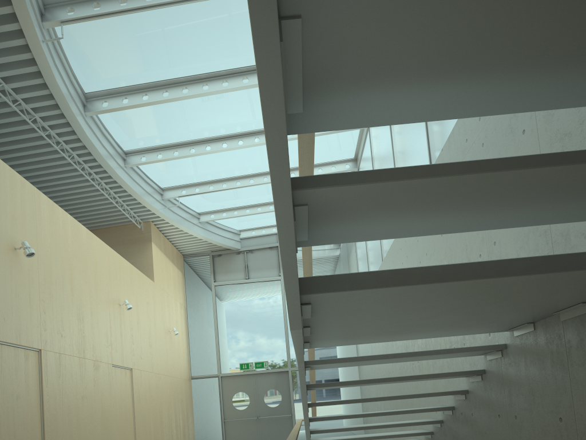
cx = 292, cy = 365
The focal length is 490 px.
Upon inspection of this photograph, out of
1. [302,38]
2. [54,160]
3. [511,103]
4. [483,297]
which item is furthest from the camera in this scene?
[54,160]

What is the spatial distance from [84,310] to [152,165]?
152 inches

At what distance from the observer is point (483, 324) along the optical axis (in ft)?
10.0

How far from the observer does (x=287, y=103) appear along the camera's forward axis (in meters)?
1.19

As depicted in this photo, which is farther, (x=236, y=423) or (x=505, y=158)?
(x=236, y=423)

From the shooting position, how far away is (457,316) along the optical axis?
265cm

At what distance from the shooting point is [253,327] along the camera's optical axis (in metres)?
13.8

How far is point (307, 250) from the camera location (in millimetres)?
3821

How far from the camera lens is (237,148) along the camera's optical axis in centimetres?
891

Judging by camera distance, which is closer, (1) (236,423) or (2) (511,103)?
(2) (511,103)

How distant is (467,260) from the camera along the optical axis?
4.30 meters

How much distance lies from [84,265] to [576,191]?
23.6ft

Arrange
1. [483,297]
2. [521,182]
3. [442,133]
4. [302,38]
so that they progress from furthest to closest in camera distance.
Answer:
[442,133] > [483,297] > [521,182] > [302,38]

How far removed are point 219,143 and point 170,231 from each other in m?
3.64

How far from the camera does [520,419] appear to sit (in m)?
3.50

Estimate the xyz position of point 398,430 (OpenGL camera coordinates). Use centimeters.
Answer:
(180, -111, -834)

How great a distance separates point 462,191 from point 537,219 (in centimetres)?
47

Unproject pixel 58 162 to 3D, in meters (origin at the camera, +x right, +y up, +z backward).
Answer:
(-3.84, 3.33, -7.96)

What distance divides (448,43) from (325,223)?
2.08 ft

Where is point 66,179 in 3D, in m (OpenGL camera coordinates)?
(-4.01, 3.28, -8.59)

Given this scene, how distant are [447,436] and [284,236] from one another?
447 cm

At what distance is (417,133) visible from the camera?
5670 mm
